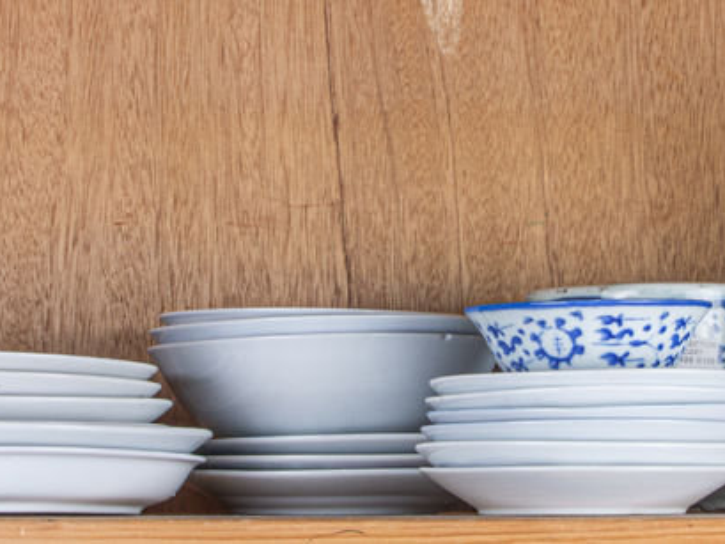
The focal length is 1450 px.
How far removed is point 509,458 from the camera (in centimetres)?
74

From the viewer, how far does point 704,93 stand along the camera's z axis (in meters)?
1.08

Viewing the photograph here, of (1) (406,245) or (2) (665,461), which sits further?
(1) (406,245)

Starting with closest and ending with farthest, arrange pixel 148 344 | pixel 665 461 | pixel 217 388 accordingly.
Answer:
1. pixel 665 461
2. pixel 217 388
3. pixel 148 344

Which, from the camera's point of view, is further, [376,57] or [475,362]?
[376,57]

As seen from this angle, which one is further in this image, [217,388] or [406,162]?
[406,162]

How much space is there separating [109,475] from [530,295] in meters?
0.30

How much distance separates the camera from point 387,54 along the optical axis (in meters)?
1.10

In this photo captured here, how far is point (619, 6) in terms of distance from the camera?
1.10 meters

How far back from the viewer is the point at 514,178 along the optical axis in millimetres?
1078

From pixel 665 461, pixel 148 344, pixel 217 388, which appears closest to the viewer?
pixel 665 461

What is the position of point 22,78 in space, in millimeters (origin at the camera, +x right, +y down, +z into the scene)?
(-253, -144, 1095)

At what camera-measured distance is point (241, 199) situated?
1.08 metres

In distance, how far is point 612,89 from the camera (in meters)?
1.09

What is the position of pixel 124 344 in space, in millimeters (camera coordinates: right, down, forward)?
(-172, 53, 1067)

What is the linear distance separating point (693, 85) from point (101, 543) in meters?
0.60

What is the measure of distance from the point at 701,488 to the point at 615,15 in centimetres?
47

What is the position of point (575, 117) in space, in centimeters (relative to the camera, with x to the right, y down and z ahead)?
(16, -12, 108)

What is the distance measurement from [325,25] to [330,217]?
15cm

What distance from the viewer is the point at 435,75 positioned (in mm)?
1092

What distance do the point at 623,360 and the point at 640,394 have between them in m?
0.05

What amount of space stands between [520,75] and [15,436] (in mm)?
506

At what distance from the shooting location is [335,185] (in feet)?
3.55
